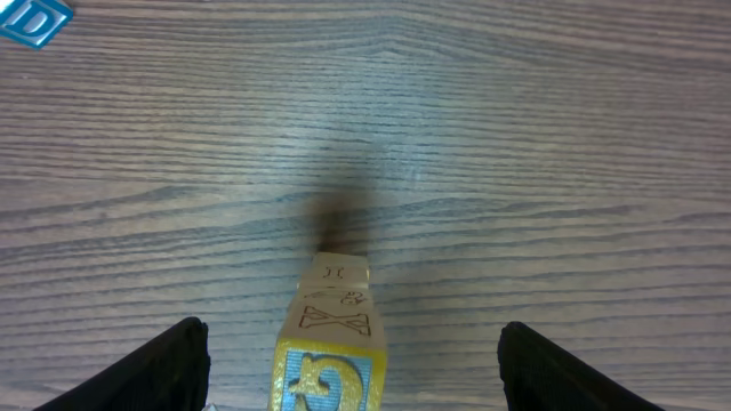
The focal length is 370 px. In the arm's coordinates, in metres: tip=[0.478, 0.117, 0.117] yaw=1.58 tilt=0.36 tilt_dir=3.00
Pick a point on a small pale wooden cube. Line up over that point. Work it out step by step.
Small pale wooden cube: at (331, 359)
Going straight down, the gripper lands at: (360, 329)
Offset right in the picture ~ -0.008 m
Offset up in the picture ~ -0.005 m
Picture right, in the arm's axes = (cos(yaw), sin(yaw)) = (cos(1.58), sin(1.58)) = (-0.009, 1.000)
Picture up, in the arm's axes = (-sin(yaw), cos(yaw)) = (-1.000, -0.009)
Move = offset right * picture right + offset up * picture up = -0.008 * (-0.009, 1.000) + (-0.005) * (-1.000, -0.009) = (0.005, -0.008) m
Target = tip + move = (0.478, 0.117) + (0.005, -0.008) = (0.483, 0.109) m
Length of the move = sqrt(0.005**2 + (-0.008)**2) = 0.009 m
Already lined up (within 0.02 m)? 0.009 < 0.02, so yes
